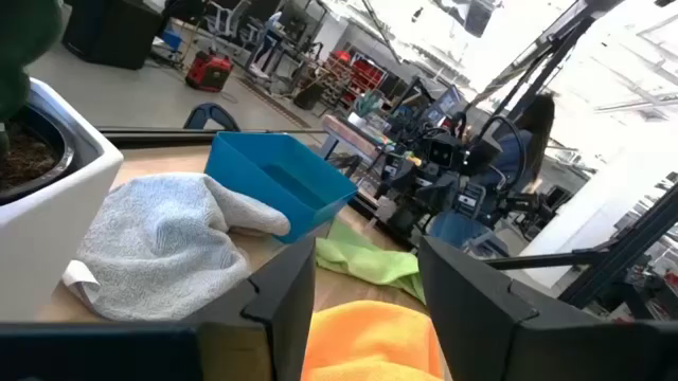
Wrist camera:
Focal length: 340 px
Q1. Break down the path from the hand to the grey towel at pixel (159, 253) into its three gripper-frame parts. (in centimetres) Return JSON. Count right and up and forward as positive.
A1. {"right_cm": -17.8, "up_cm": -10.3, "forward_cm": 17.9}

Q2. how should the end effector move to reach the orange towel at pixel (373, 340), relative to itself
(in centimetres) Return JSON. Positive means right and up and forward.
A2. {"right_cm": 2.1, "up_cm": -19.6, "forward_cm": 17.1}

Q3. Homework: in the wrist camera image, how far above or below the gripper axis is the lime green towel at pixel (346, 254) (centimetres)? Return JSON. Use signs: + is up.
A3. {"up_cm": -21.1}

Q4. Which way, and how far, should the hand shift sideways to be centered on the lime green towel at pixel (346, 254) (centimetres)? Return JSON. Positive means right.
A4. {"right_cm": -0.3}

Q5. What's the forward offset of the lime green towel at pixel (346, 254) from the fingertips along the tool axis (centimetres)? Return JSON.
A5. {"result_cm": 36.5}

